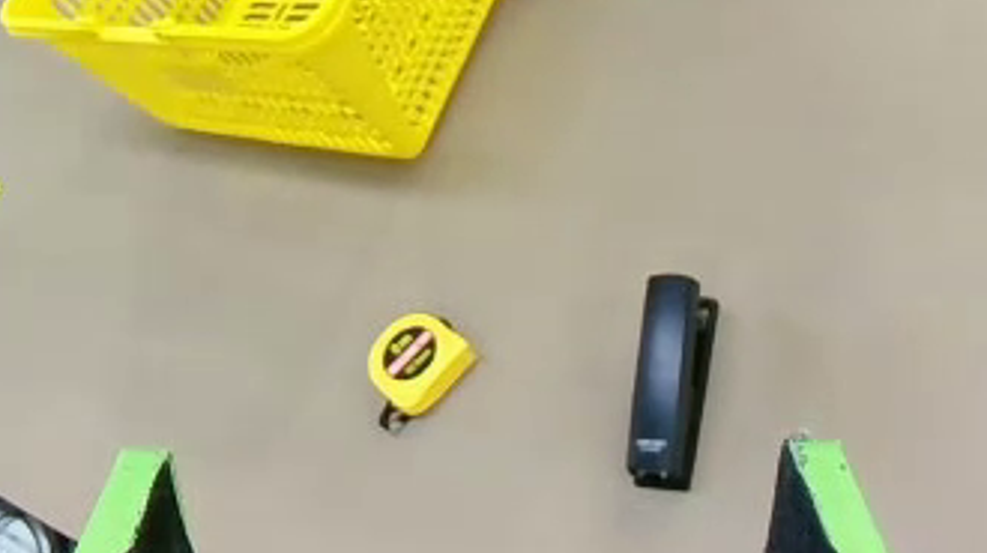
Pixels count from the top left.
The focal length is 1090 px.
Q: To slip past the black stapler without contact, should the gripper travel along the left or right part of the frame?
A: left
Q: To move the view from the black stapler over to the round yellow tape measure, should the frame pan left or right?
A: left
